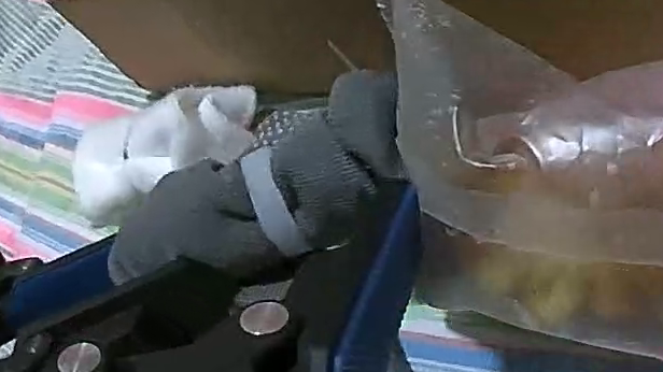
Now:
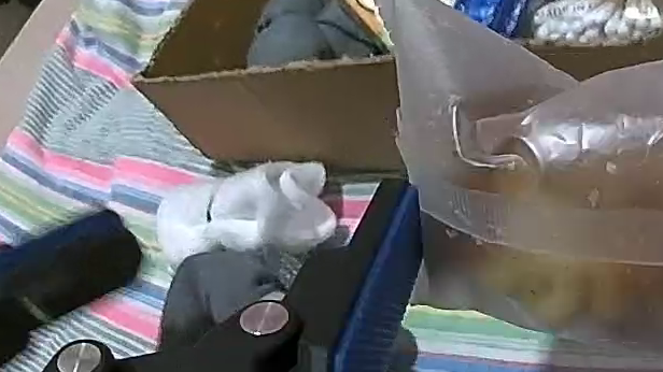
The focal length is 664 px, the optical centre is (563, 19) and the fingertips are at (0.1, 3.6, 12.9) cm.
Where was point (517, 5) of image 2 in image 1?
out of view
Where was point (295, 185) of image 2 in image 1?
[217, 113]
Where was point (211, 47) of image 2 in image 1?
out of view
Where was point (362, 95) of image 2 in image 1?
[291, 2]
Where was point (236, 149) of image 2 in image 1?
[165, 75]
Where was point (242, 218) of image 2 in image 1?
[156, 154]
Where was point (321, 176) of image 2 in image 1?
[250, 103]
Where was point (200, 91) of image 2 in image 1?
[111, 1]
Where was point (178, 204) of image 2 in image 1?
[96, 141]
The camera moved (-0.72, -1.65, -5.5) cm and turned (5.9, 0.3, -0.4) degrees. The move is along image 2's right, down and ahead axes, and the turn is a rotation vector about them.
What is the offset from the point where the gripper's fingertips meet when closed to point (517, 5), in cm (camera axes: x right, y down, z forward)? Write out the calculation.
In image 1: out of view, so can't triangulate
Depth by eye ≈ 24.5 cm
Right of the camera = (x - centre x) · depth / focal length = (517 - 563) · 24.5 / 664 = -1.7 cm
Down from the camera = (y - centre y) · depth / focal length = (5 - 19) · 24.5 / 664 = -0.5 cm
From the fingertips = (right, down, depth) - fingertips = (-1.7, -0.5, 24.5) - (0.1, 3.6, 12.9) = (-1.8, -4.1, 11.6) cm
Is that point where the fingertips would close? no
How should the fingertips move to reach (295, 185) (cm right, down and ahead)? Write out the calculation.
In image 1: (217, 113)
Lens distortion: too large to triangulate
Depth by eye ≈ 24.8 cm
Right of the camera ≈ -10.9 cm
Down from the camera ≈ 6.7 cm
From the fingertips = (right, down, depth) - fingertips = (-10.9, 6.7, 24.8) - (0.1, 3.6, 12.9) = (-11.0, 3.1, 11.9) cm
Is that point where the fingertips would close? no
